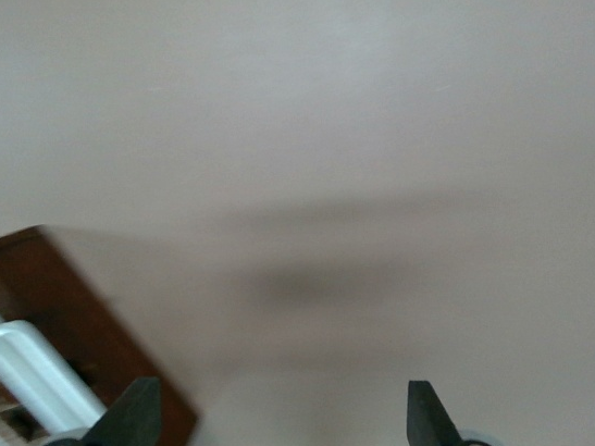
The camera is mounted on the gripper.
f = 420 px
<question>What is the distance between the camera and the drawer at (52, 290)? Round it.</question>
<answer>0.52m</answer>
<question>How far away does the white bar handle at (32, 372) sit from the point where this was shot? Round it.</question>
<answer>0.43m</answer>
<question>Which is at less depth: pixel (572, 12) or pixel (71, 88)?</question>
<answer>pixel (572, 12)</answer>
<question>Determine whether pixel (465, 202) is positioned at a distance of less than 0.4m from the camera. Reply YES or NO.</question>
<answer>NO</answer>
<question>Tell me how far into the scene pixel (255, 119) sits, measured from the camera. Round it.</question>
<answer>0.50m</answer>
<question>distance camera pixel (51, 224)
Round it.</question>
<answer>0.56m</answer>
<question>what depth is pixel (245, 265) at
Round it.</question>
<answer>0.55m</answer>
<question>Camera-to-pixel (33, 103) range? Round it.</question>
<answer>0.52m</answer>
